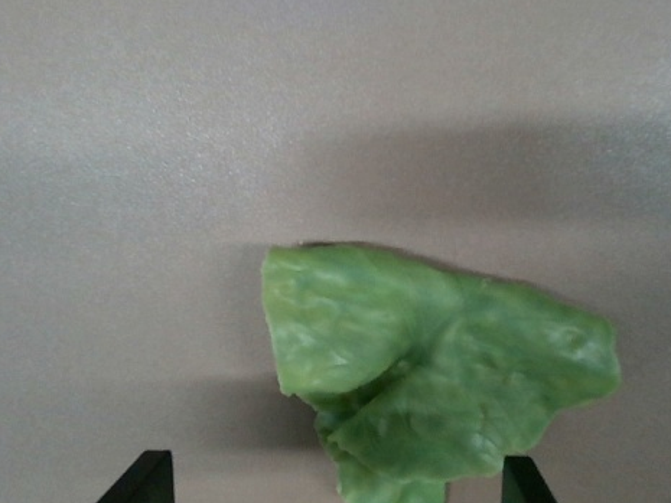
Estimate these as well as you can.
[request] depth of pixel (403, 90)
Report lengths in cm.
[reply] 17.4 centimeters
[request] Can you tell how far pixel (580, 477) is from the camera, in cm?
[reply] 19.0 centimeters
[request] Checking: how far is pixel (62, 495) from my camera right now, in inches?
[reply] 8.2 inches
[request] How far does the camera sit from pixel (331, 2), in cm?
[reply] 17.2 centimeters
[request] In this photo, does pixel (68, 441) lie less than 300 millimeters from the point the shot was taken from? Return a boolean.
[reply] true
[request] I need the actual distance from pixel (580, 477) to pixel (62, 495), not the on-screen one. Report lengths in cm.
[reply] 18.9 centimeters
